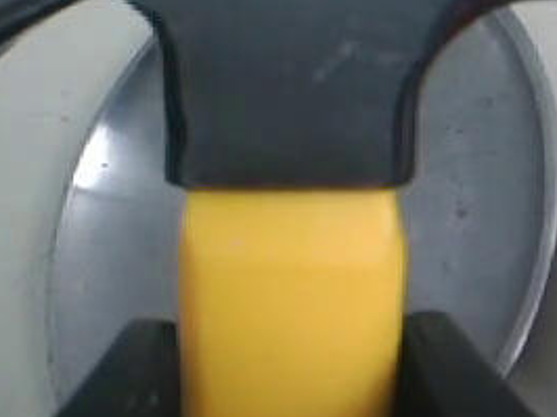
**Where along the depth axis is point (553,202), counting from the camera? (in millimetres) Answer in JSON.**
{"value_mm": 276}

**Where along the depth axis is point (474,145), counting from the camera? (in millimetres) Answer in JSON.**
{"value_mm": 309}

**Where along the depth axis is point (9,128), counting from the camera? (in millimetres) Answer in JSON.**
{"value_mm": 470}

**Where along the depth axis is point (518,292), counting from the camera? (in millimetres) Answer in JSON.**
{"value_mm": 278}

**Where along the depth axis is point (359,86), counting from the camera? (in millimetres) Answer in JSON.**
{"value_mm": 89}

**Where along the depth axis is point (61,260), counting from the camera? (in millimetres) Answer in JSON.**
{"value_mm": 397}

